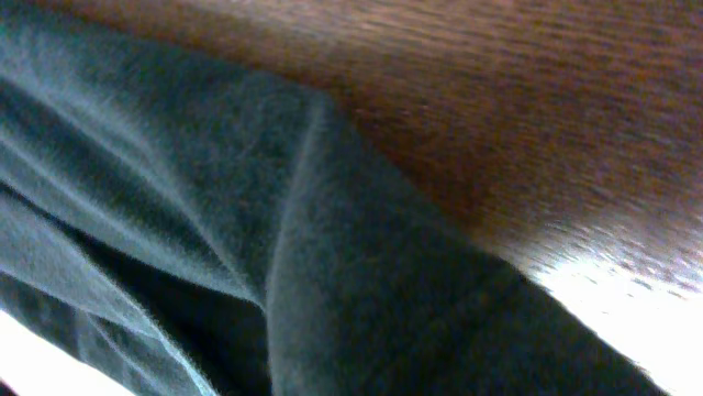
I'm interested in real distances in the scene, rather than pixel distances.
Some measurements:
Measured point to point, pixel x=110, y=50 and pixel x=315, y=111 are 6 cm apart.
Pixel x=276, y=97 appears at a camera distance of 8 cm.
Pixel x=76, y=47 lies at roughly 9 cm from the camera.
Along the camera's viewing axis, pixel x=486, y=95 is 6 cm out.
